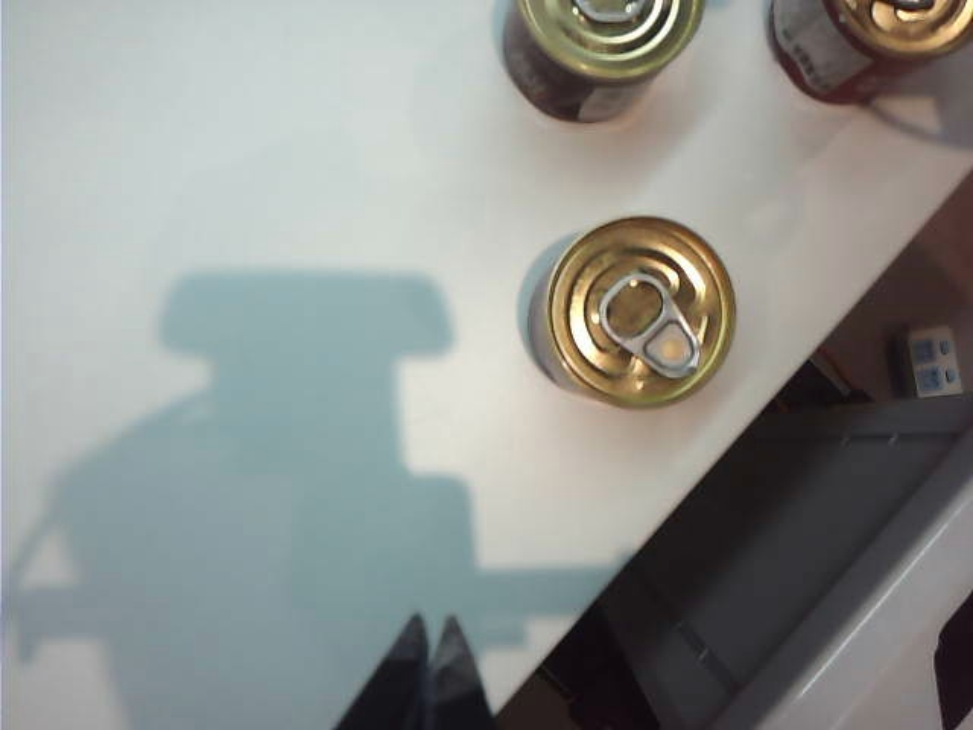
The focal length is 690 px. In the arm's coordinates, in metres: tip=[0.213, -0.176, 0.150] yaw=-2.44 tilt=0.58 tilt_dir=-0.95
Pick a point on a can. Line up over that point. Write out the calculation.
Can: at (633, 312)
Where the gripper would land: (447, 513)
Gap right in the picture ≈ 0.051 m
Gap up in the picture ≈ 0.062 m
Picture right, in the arm's axes = (cos(yaw), sin(yaw)) = (cos(-2.44), sin(-2.44)) = (-0.764, -0.645)
Picture up, in the arm's axes = (-sin(yaw), cos(yaw)) = (0.645, -0.764)
Move = gap right × picture right + gap up × picture up = 0.051 × (-0.764, -0.645) + 0.062 × (0.645, -0.764) = (0.001, -0.080) m
Goal = tip + move = (0.213, -0.176) + (0.001, -0.080) = (0.214, -0.256) m
Distance to move = √(0.001² + (-0.080)²) = 0.080 m
Lined up to begin with (within 0.02 m)? 0.080 ≥ 0.02, so no
